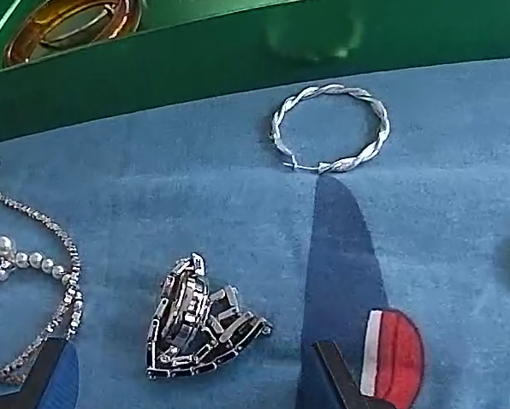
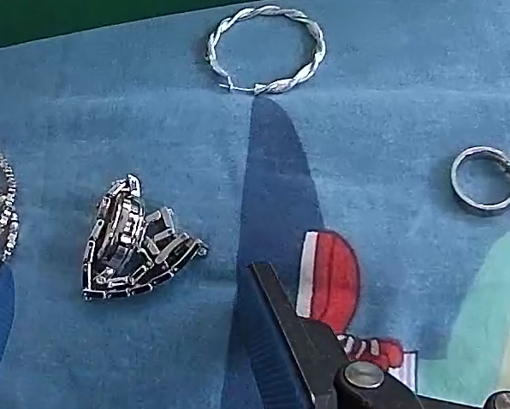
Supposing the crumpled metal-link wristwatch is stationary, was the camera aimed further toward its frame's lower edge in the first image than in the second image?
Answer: no
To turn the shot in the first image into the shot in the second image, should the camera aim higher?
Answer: no
